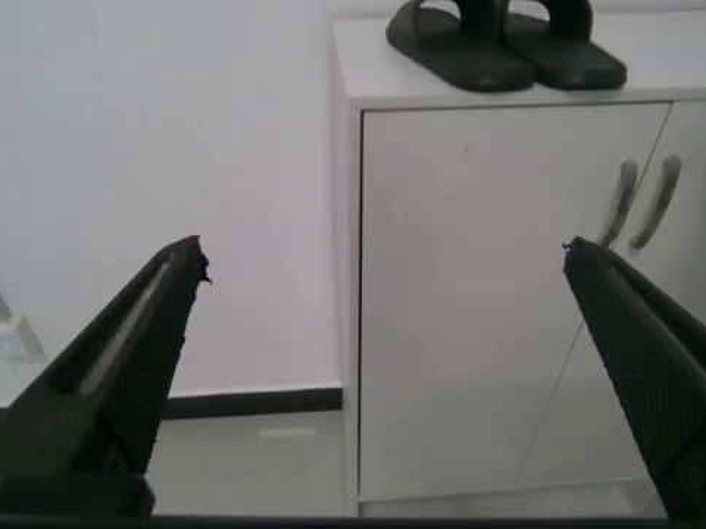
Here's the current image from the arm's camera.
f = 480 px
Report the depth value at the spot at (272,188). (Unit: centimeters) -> Looking through the camera, the spot at (272,188) is about 75.0 centimeters away.
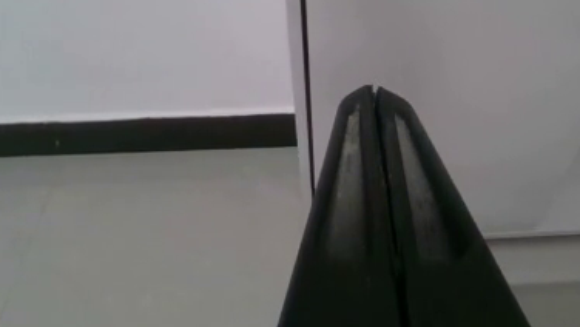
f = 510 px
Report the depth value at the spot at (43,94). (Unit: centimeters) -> Looking through the camera, the spot at (43,94) is about 77.6 centimeters away.
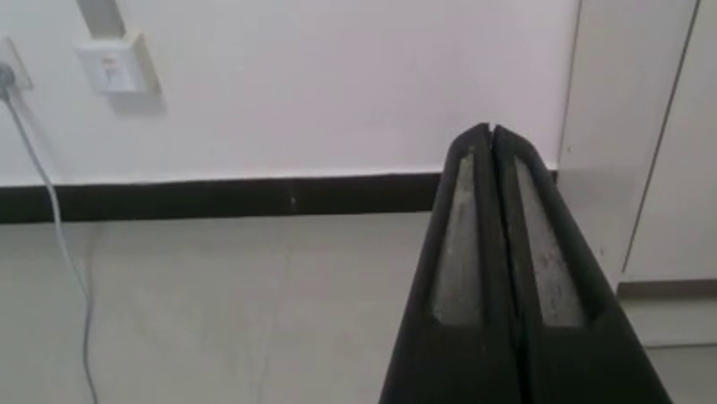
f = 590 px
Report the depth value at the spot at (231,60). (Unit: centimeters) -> Looking through the camera, the spot at (231,60) is about 79.7 centimeters away.
